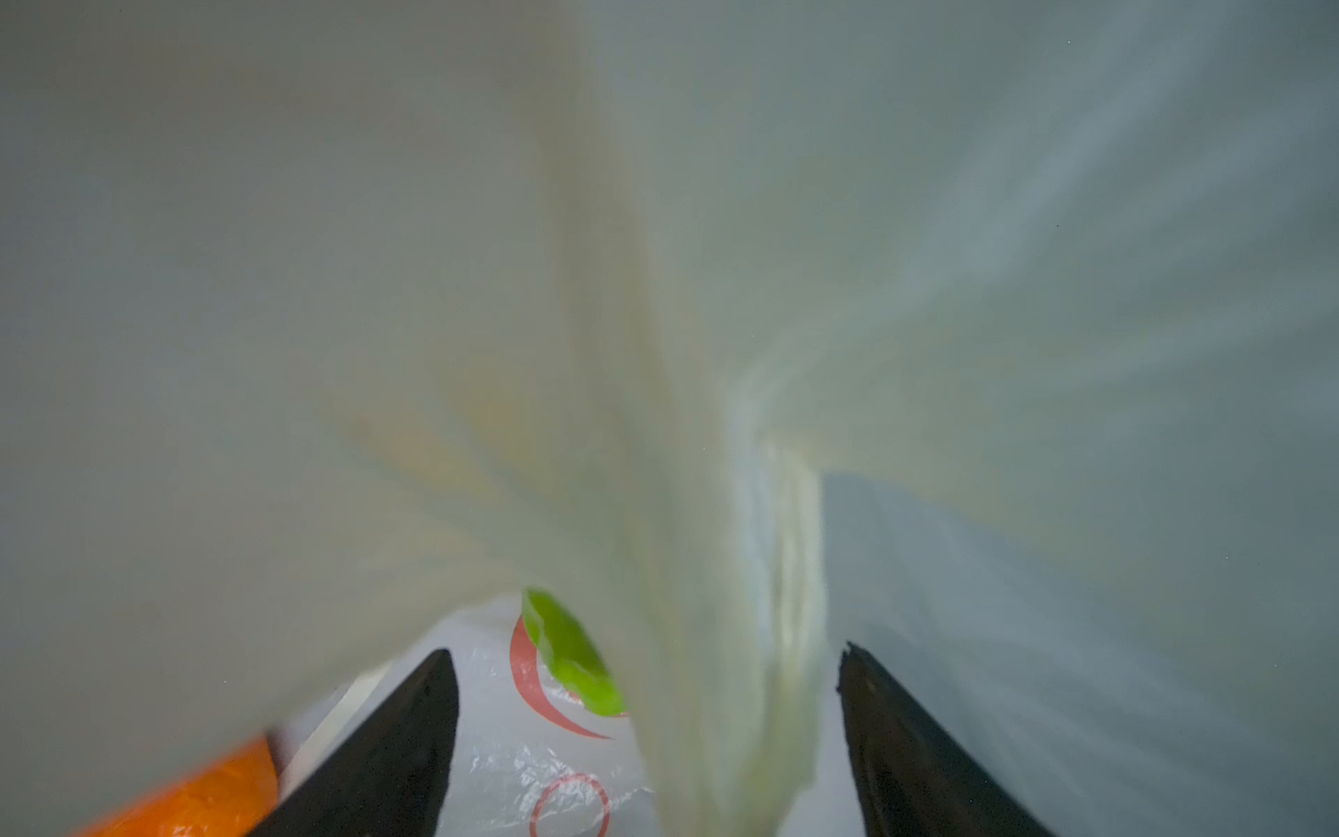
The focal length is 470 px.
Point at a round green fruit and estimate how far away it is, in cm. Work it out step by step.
Location: (570, 652)
Edge pixels: (547, 668), (591, 643)
Span in pixels = √((591 − 547)² + (668 − 643)²) = 51 px
Real span ≈ 1.8 cm
Distance = focal length × real span ÷ span in pixels = 470 × 1.8 ÷ 51 = 16.6 cm
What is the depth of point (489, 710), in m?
0.191
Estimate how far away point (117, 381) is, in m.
0.220
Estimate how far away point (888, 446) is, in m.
0.198
